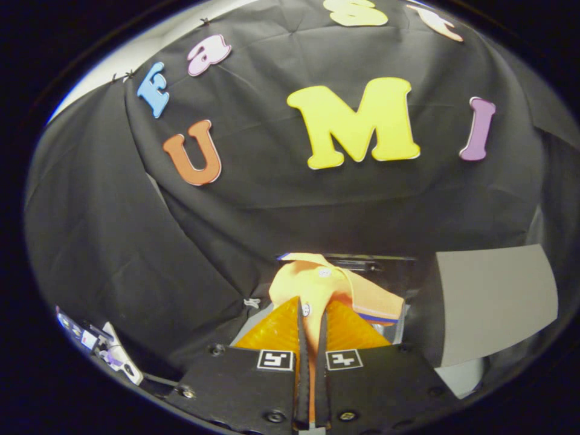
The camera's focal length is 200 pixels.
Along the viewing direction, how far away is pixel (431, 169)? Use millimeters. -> around 503 mm
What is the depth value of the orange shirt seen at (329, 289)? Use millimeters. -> around 134 mm
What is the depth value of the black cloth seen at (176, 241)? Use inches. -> around 34.2 in
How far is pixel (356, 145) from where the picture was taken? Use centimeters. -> around 53.1 cm
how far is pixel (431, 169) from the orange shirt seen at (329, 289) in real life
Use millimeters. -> around 622 mm
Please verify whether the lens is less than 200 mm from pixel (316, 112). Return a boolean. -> false
